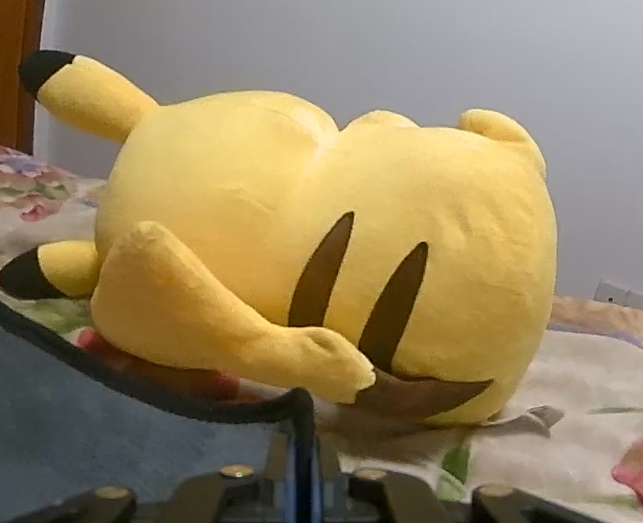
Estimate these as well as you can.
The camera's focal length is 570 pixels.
| farther item, point (x=135, y=146) vs point (x=625, y=280) | Point (x=625, y=280). |
| point (x=226, y=8) camera depth | 1.47 m. |
| point (x=502, y=107) depth (from camera) | 1.33 m. |
| point (x=347, y=78) distance from lens | 1.43 m. |
